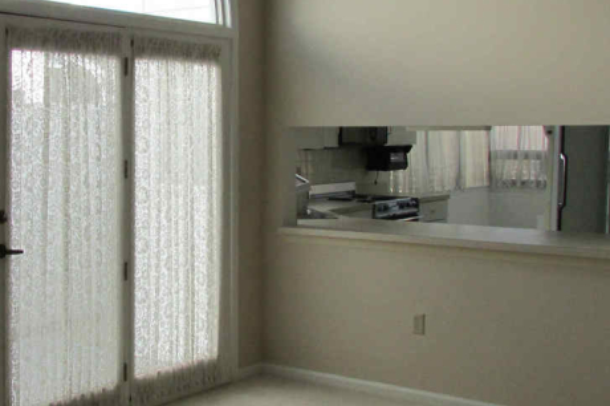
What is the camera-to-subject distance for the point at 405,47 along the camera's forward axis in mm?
5339

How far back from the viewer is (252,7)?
5.72m

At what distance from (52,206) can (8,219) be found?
26 centimetres

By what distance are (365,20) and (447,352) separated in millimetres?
1902

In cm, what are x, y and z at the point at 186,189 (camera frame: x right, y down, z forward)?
(-66, -8, 522)

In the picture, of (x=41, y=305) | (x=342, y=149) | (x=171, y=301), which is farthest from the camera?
(x=342, y=149)

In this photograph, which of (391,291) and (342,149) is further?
(342,149)

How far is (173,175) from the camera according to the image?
5.11m

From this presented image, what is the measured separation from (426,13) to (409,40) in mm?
171

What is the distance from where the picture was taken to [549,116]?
4919 millimetres

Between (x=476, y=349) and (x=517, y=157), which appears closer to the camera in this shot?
(x=476, y=349)

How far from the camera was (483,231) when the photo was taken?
17.9 ft

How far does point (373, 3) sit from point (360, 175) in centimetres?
271

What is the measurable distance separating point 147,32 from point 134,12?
14 centimetres

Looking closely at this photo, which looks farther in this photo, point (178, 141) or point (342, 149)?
point (342, 149)

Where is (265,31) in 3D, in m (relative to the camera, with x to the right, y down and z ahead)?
(-0.24, -1.06, 5.82)

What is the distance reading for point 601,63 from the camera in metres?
4.80

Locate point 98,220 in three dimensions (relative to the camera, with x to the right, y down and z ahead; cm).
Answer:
(-102, 9, 462)

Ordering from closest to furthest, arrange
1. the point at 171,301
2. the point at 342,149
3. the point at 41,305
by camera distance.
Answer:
1. the point at 41,305
2. the point at 171,301
3. the point at 342,149

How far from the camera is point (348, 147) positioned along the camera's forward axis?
7.77m

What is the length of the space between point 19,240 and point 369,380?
2.29 meters

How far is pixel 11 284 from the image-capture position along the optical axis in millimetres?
4202

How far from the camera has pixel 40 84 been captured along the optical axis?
14.0 ft
